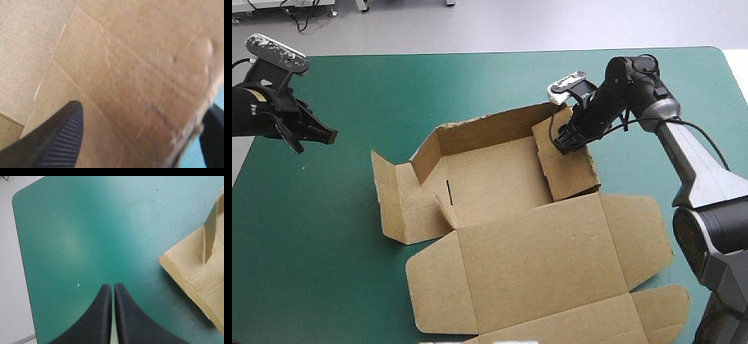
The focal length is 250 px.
<question>How big is the sideways gap from the hand to the brown cardboard box at [155, 44], and which way in millimeters?</question>
<answer>Best guess: 7 mm right.</answer>
<question>how far is the brown cardboard box at [155, 44] in front of gripper along the direction its pointing
Measure in millimeters.</question>
<answer>16 mm more.</answer>
<question>What vertical jog, in the end effector's frame, puts the fingertips in line with the brown cardboard box at [155, 44] in millimeters?</question>
<answer>A correction of 33 mm up.</answer>
